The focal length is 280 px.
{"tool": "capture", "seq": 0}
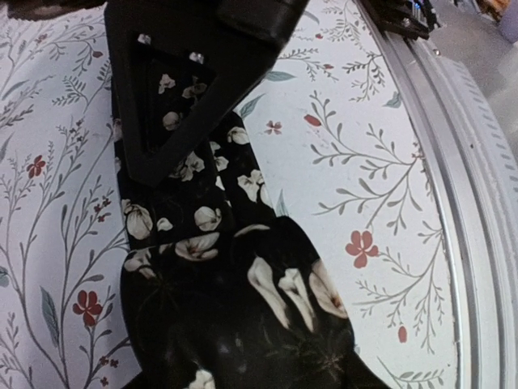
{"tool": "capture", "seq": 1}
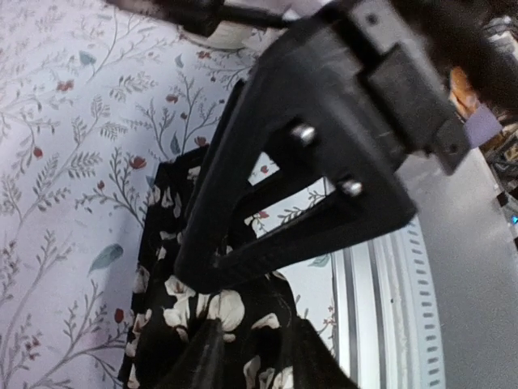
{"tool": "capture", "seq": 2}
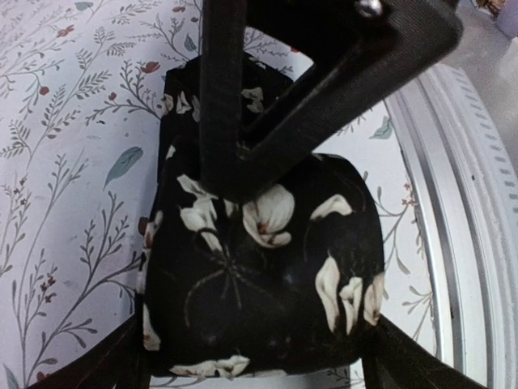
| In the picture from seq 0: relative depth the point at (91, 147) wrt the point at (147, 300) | 0.068 m |
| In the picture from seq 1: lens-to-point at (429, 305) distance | 0.214 m |
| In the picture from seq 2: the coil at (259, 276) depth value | 0.075 m |
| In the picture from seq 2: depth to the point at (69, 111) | 0.137 m |
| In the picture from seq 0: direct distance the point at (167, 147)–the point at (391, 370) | 0.140 m |
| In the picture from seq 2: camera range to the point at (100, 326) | 0.094 m |
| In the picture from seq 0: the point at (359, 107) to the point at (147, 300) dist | 0.168 m |
